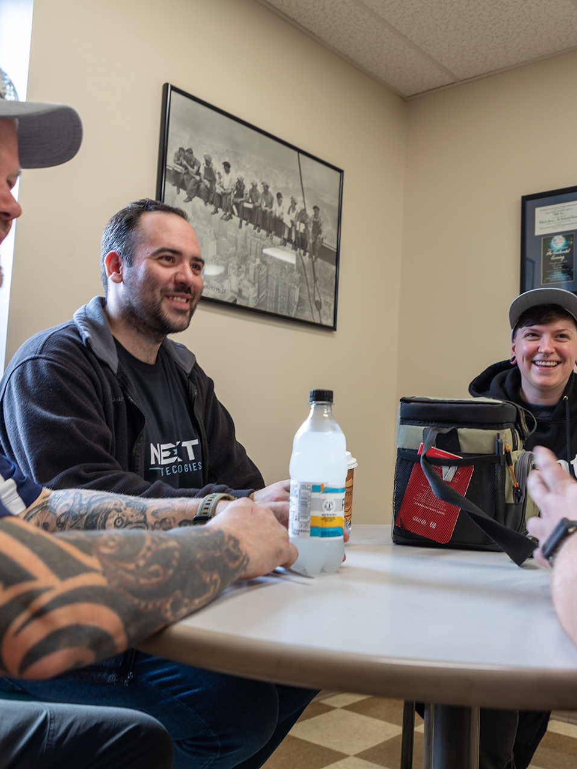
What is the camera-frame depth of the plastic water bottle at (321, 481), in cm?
104.4
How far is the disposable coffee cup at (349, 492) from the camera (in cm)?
133.4
